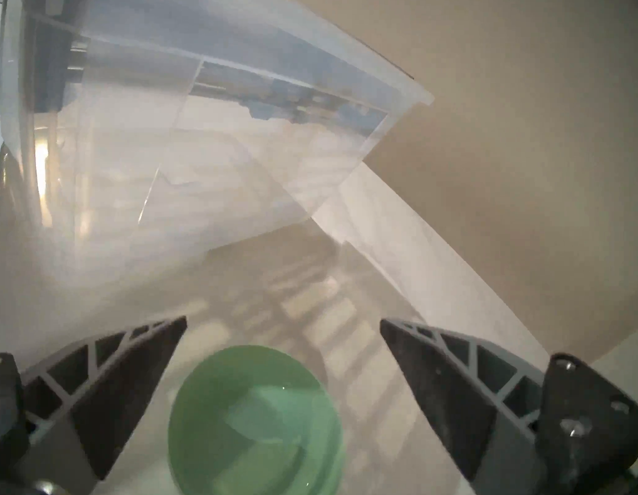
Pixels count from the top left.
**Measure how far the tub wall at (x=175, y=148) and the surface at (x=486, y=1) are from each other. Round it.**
~102 centimeters

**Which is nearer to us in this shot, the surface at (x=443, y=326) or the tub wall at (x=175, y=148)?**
the tub wall at (x=175, y=148)

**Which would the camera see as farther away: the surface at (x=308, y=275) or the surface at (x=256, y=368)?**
the surface at (x=308, y=275)

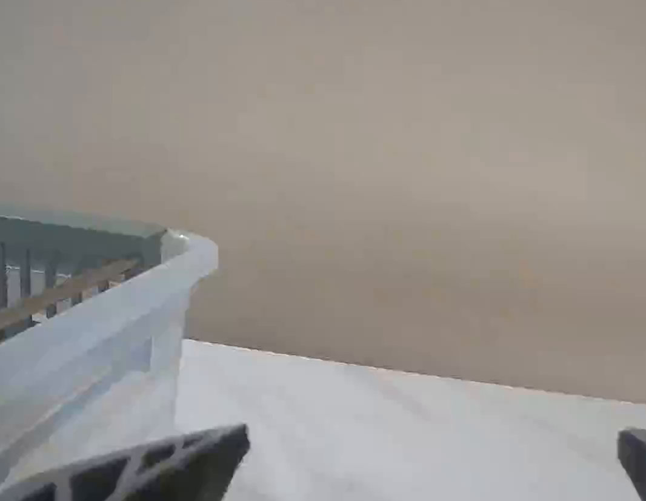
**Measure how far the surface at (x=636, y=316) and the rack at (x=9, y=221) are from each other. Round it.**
~96 centimeters

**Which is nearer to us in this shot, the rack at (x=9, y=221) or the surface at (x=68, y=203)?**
the rack at (x=9, y=221)

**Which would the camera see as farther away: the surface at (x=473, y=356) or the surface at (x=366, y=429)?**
the surface at (x=473, y=356)

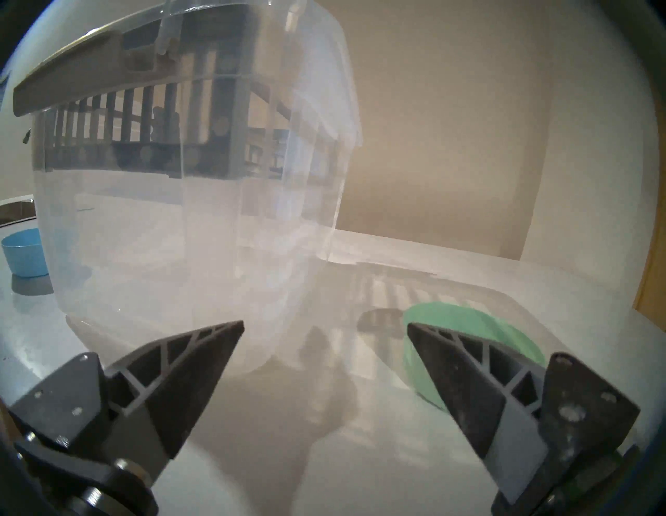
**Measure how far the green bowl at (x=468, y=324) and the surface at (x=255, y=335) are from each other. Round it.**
~21 centimeters

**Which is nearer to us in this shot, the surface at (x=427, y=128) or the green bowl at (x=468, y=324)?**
the green bowl at (x=468, y=324)

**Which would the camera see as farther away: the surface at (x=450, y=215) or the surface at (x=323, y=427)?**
the surface at (x=450, y=215)

